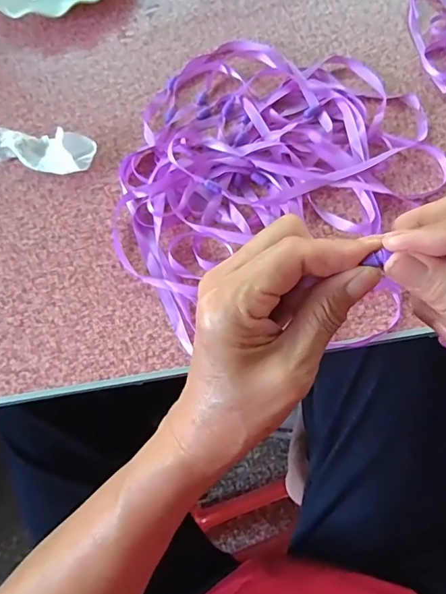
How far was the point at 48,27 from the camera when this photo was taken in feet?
1.62

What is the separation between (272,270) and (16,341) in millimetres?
280

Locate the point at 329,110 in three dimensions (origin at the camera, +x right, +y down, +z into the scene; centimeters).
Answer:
(10.9, -19.1, 45.1)

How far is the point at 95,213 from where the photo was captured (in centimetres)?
42.8

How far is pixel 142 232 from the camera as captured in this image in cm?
41.6

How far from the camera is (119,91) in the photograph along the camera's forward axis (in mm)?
468

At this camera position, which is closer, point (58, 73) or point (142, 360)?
point (142, 360)

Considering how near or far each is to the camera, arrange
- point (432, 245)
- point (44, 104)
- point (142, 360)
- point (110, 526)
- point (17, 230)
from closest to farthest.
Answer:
point (432, 245) → point (110, 526) → point (142, 360) → point (17, 230) → point (44, 104)

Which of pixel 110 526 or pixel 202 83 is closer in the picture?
pixel 110 526

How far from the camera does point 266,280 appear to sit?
7.88 inches

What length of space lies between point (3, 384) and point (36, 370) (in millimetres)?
28

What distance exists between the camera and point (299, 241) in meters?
0.20

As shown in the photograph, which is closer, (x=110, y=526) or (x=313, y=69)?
(x=110, y=526)

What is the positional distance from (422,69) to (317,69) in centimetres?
11.3

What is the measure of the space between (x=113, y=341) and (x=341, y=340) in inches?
7.51

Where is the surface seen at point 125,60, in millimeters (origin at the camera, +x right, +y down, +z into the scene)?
(-105, -257, 480)

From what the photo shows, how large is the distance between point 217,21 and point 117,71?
129mm

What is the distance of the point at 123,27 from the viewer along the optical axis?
49.5cm

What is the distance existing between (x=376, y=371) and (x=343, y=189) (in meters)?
0.17

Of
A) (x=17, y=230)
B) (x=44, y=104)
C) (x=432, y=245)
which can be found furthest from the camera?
(x=44, y=104)

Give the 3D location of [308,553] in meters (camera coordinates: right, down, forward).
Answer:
(0.084, 0.248, 0.457)

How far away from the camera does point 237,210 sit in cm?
41.2

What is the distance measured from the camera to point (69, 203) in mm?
432
